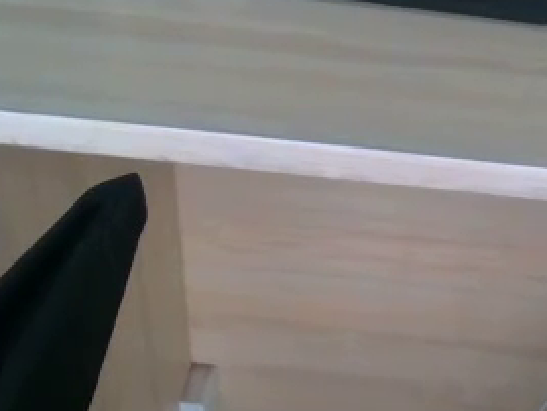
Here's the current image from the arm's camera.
Estimate depth: the tabletop near (218, 68).
A: 23 inches
B: 15 inches
-> B: 15 inches
Where along the depth axis is the point at (35, 287), counting from the camera?
A: 3 inches
B: 4 inches
-> B: 4 inches
ok so the point at (127, 405) and the point at (295, 326), which one is further away from the camera in this shot
A: the point at (295, 326)
B: the point at (127, 405)
-> A: the point at (295, 326)
